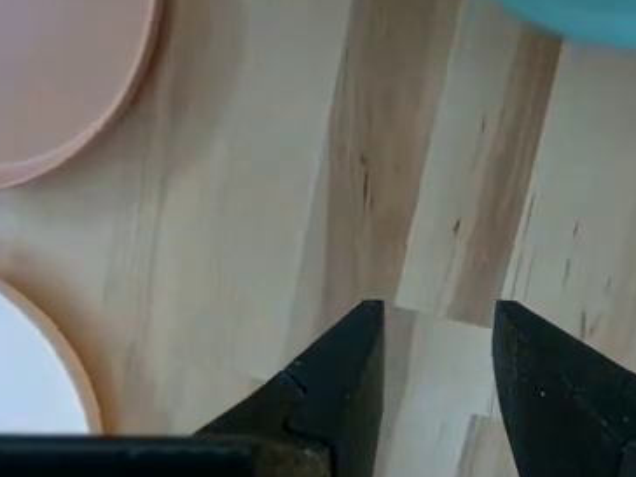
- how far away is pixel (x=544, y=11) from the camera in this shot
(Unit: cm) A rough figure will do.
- 21 cm.
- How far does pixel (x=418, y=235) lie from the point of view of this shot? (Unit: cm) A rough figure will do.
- 24 cm.
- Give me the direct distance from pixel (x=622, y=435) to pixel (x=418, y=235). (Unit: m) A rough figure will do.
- 0.19 m.
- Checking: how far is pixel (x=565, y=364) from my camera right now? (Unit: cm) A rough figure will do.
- 7 cm.
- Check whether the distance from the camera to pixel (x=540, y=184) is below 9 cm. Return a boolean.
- False
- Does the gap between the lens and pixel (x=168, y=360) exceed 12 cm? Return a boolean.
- True
